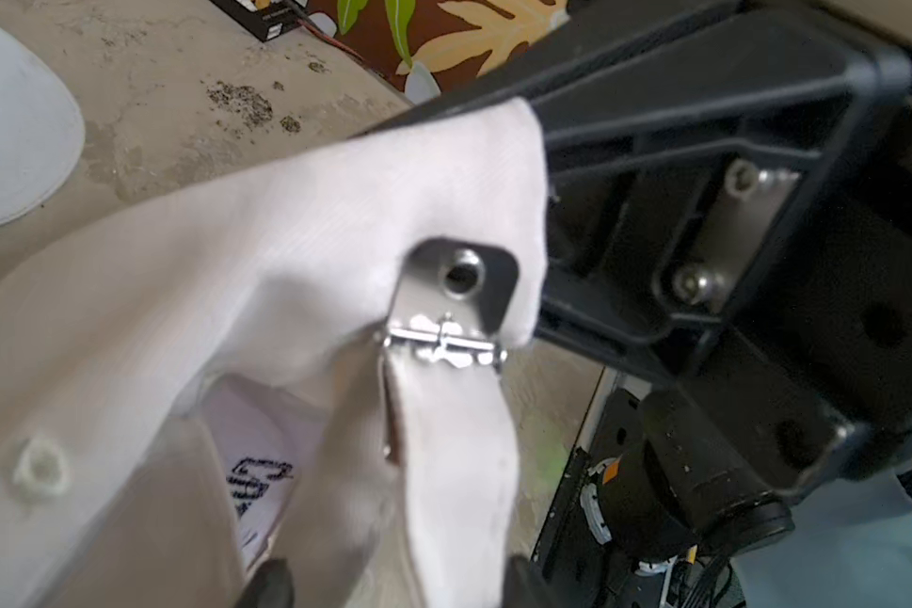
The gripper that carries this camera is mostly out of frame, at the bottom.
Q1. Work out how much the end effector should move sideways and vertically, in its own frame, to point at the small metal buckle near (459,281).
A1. 0.8 centimeters right; 4.5 centimeters up

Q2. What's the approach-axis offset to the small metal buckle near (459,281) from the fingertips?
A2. ~1.1 centimeters

